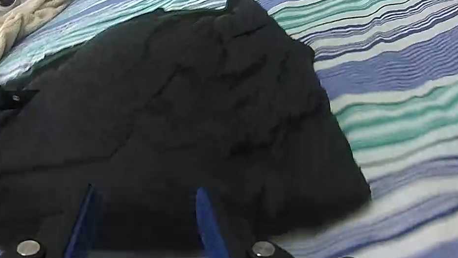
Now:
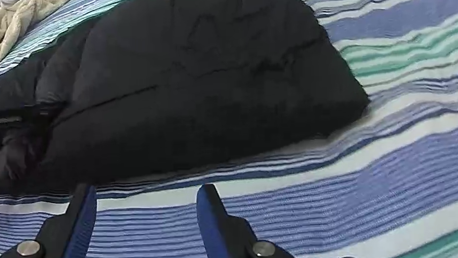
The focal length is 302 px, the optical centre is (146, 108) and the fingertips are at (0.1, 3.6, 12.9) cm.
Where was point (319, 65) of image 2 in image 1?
[314, 145]
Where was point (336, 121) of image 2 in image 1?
[329, 209]
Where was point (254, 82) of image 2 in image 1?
[234, 162]
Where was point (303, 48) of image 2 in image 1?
[296, 122]
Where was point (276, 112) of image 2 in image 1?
[257, 206]
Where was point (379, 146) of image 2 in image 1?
[376, 255]
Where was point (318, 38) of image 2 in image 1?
[315, 110]
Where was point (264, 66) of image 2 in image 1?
[247, 147]
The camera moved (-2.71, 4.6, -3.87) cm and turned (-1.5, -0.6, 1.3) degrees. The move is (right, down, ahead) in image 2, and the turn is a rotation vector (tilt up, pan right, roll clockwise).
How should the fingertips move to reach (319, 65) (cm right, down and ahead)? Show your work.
Match in image 1: (314, 145)
Lens distortion: too large to triangulate
Depth by eye: about 18.9 cm
Right of the camera: about 12.4 cm
Down from the camera: about -3.1 cm
Offset = (right, down, depth) - fingertips = (12.4, -3.1, 18.9) - (0.1, 3.6, 12.9) = (12.3, -6.7, 6.0) cm
Between the fingers? no
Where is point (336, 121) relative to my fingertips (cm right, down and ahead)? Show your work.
Match in image 1: (329, 209)
Lens distortion: too large to triangulate
Depth by eye: about 17.4 cm
Right of the camera: about 12.8 cm
Down from the camera: about 0.9 cm
Offset = (right, down, depth) - fingertips = (12.8, 0.9, 17.4) - (0.1, 3.6, 12.9) = (12.7, -2.7, 4.5) cm
Between the fingers? no
